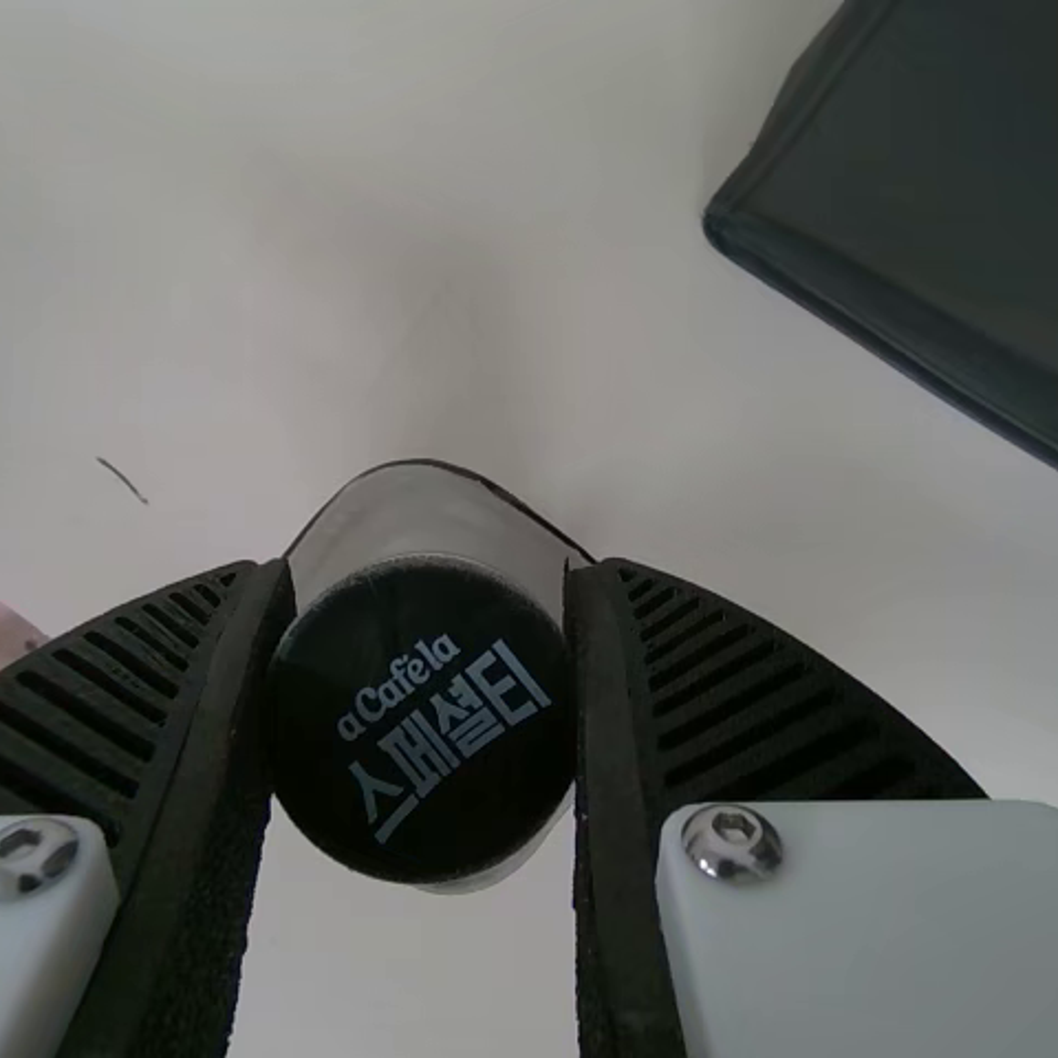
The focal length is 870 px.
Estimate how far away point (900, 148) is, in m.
0.223
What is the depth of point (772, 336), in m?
0.306
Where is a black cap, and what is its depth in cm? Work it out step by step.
Pixel: (419, 682)
Edge pixels: (423, 558), (423, 882)
Size in pixels = 882 − 558 = 324 px
Physical size ≈ 3.9 cm
Distance from the camera = focal length × physical size ÷ size in pixels = 870 × 3.9 ÷ 324 = 10.5 cm
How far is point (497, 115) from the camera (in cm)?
30.7
